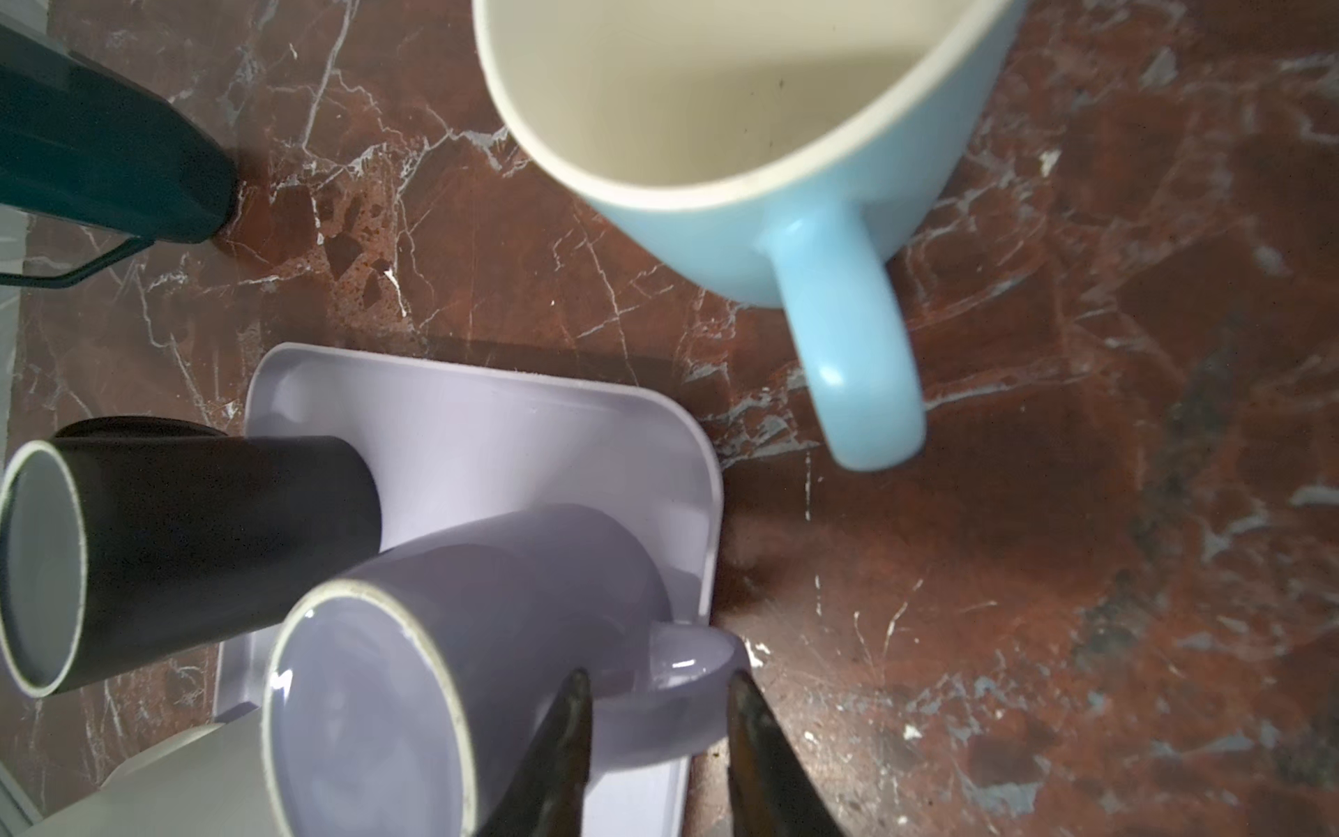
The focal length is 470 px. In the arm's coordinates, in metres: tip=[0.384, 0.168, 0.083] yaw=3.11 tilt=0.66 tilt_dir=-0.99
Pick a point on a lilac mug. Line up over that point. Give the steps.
Lilac mug: pixel (425, 655)
Spot straight below the gripper: (743, 594)
Offset right in the picture ≈ -0.045 m
Offset up in the picture ≈ 0.005 m (measured parallel to the ground, though from here the point appears below the landing spot)
Picture right, in the arm's axes = (cos(yaw), sin(yaw)) = (cos(3.11), sin(3.11)) = (-1.000, 0.032)
Picture up, in the arm's axes = (-sin(yaw), cos(yaw)) = (-0.032, -1.000)
Move = offset right × picture right + offset up × picture up = -0.045 × (-1.000, 0.032) + 0.005 × (-0.032, -1.000) = (0.045, -0.006) m
Goal = tip + move = (0.384, 0.168) + (0.045, -0.006) = (0.429, 0.162) m
Distance to move = √(0.045² + (-0.006)²) = 0.045 m
Lined up before the move (within 0.02 m)? 0.045 ≥ 0.02, so no
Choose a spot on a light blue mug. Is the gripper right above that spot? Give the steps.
Light blue mug: pixel (802, 152)
Spot straight below the gripper: (743, 594)
Offset right in the picture ≈ 0.034 m
Offset up in the picture ≈ 0.078 m
Picture right, in the arm's axes = (cos(yaw), sin(yaw)) = (cos(3.11), sin(3.11)) = (-1.000, 0.032)
Picture up, in the arm's axes = (-sin(yaw), cos(yaw)) = (-0.032, -1.000)
Move = offset right × picture right + offset up × picture up = 0.034 × (-1.000, 0.032) + 0.078 × (-0.032, -1.000) = (-0.036, -0.077) m
Goal = tip + move = (0.384, 0.168) + (-0.036, -0.077) = (0.348, 0.091) m
Distance to move = √((-0.036)² + (-0.077)²) = 0.085 m
Lined up (within 0.02 m)? 0.085 ≥ 0.02, so no
